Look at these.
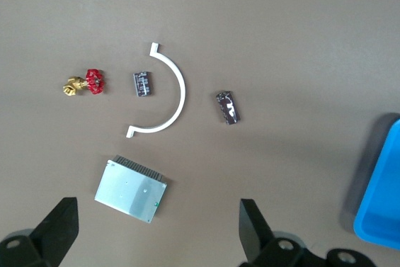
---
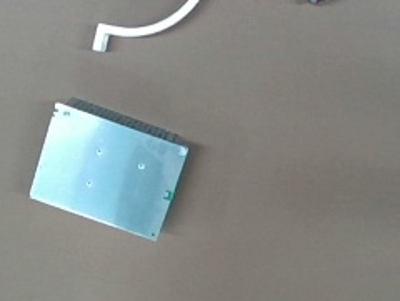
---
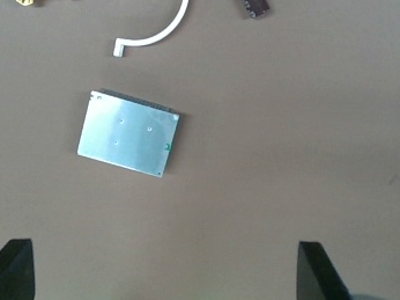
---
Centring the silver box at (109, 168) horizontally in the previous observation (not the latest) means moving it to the right.
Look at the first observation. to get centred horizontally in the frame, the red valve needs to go right.
